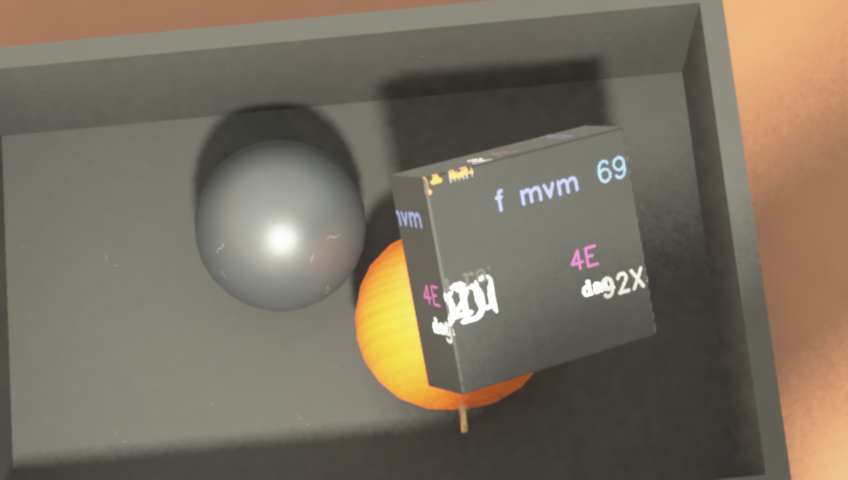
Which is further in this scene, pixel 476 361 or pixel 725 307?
pixel 725 307

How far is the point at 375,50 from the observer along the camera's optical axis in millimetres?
813

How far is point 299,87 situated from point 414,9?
0.069 metres

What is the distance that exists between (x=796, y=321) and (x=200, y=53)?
259mm

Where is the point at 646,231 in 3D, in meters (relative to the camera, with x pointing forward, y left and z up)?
(0.846, -0.090, 0.003)

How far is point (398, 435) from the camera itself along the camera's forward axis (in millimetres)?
824

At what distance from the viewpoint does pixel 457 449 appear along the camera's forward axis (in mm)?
822

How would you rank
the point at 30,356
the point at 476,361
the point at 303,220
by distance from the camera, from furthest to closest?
the point at 30,356 > the point at 303,220 > the point at 476,361

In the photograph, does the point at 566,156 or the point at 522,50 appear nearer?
the point at 566,156

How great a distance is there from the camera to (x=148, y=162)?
2.821 feet

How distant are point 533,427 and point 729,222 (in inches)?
4.63

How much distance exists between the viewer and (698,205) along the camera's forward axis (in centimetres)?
84.9

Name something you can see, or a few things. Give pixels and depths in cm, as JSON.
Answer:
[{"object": "box", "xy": [523, 257], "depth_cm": 73.7}]

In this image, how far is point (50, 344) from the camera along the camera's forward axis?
2.751ft

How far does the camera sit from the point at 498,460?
820mm

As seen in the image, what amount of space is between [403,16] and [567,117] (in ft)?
0.322

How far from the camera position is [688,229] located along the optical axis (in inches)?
33.29

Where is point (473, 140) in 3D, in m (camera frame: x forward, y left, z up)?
(0.859, -0.020, 0.041)
